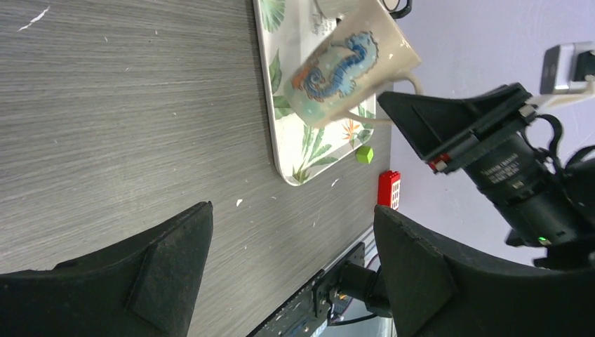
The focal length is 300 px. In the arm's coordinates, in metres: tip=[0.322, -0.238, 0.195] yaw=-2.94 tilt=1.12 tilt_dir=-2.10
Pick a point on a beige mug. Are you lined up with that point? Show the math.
Beige mug: pixel (364, 56)
Going straight down, the gripper lands at: (122, 174)
Error right in the image ≈ 0.180 m
Error up in the image ≈ 0.110 m
Image right, in the arm's axes = (cos(yaw), sin(yaw)) = (cos(-2.94), sin(-2.94)) = (-0.980, -0.200)
Image up, in the arm's axes = (-sin(yaw), cos(yaw)) = (0.200, -0.980)
Move = error right · image right + error up · image up = 0.180 · (-0.980, -0.200) + 0.110 · (0.200, -0.980) = (-0.154, -0.144) m
New position = tip + move = (0.322, -0.238) + (-0.154, -0.144) = (0.168, -0.382) m
Distance to move = √((-0.154)² + (-0.144)²) = 0.211 m
Lined up (within 0.02 m)? 0.211 ≥ 0.02, so no
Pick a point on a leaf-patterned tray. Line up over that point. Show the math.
Leaf-patterned tray: pixel (309, 149)
Going straight down, the gripper lands at: (122, 174)
Error right in the image ≈ 0.268 m
Error up in the image ≈ 0.007 m
Image right, in the arm's axes = (cos(yaw), sin(yaw)) = (cos(-2.94), sin(-2.94)) = (-0.980, -0.200)
Image up, in the arm's axes = (-sin(yaw), cos(yaw)) = (0.200, -0.980)
Move = error right · image right + error up · image up = 0.268 · (-0.980, -0.200) + 0.007 · (0.200, -0.980) = (-0.261, -0.060) m
New position = tip + move = (0.322, -0.238) + (-0.261, -0.060) = (0.061, -0.298) m
Distance to move = √((-0.261)² + (-0.060)²) = 0.268 m
Lined up before moving (within 0.02 m)? 0.268 ≥ 0.02, so no
